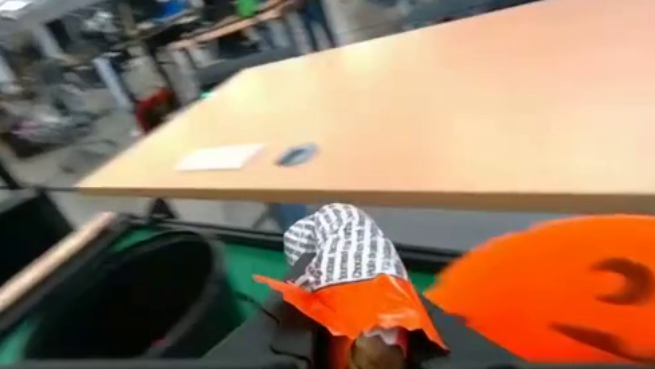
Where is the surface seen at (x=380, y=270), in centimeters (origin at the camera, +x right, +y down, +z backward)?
(1.0, 1.7, -8.5)

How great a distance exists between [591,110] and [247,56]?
311.1cm

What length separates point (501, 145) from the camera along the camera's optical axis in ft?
1.843

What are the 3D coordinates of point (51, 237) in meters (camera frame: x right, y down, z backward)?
(-1.576, 0.300, -2.334)

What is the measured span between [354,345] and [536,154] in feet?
1.686

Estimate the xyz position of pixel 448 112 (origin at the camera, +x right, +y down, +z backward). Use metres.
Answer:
(0.185, -0.110, -0.692)

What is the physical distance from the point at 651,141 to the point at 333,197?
1.170 ft

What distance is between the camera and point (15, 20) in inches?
153.75

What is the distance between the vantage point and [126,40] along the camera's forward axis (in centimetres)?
402.9

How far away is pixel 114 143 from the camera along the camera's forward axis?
4.427 m

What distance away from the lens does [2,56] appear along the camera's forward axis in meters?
3.943

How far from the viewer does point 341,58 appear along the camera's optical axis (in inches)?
47.89

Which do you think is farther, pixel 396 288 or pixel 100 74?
pixel 100 74

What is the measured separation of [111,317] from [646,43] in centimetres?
80.3

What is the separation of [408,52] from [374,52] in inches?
4.90

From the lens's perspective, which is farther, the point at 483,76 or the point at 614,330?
the point at 483,76

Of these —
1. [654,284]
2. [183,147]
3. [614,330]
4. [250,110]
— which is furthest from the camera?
[250,110]

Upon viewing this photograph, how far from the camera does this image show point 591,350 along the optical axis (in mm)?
280

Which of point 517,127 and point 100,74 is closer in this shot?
point 517,127

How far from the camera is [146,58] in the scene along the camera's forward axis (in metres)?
3.916

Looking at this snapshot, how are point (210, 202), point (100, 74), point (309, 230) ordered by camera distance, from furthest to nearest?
point (100, 74)
point (210, 202)
point (309, 230)

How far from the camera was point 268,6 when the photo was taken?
3135 mm

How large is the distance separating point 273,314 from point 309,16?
3.281 meters
